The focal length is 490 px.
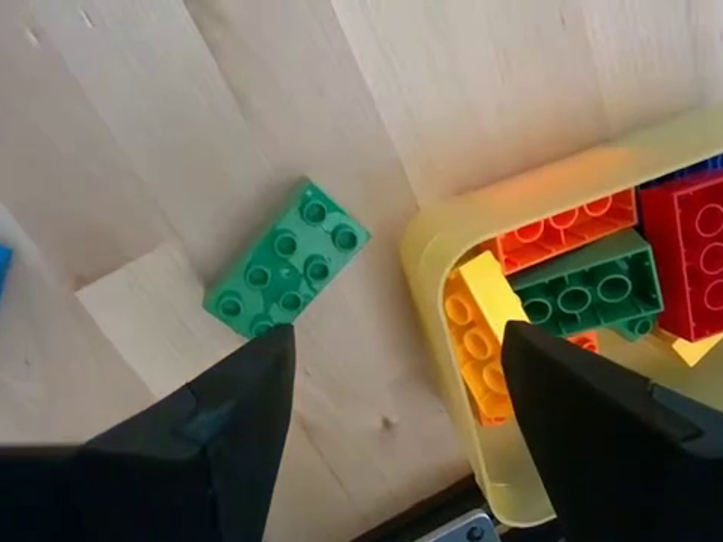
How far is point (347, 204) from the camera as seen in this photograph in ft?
0.678

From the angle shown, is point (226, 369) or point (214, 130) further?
point (214, 130)

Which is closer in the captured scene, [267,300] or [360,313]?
[267,300]

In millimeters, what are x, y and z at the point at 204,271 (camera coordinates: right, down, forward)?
(-65, 0, 202)

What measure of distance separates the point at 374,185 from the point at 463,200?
38 mm

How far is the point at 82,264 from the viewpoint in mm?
189

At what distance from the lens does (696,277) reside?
20.3cm

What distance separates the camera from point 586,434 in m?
0.076

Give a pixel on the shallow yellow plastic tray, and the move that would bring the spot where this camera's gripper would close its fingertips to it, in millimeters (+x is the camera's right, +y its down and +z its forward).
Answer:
(577, 226), offset (86, -38, 105)

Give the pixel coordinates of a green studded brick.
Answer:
[288,258]

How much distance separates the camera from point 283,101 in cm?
18.8

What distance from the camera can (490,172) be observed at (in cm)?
21.7

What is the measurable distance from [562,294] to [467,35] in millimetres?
113

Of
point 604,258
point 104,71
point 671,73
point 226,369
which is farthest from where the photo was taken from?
point 671,73

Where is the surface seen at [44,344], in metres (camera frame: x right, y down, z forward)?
(-0.130, 0.030, 0.195)

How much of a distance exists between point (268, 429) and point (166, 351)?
14.2cm

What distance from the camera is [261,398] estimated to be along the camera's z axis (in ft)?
0.259

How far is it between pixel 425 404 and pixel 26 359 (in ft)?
0.593

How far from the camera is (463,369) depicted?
213 millimetres
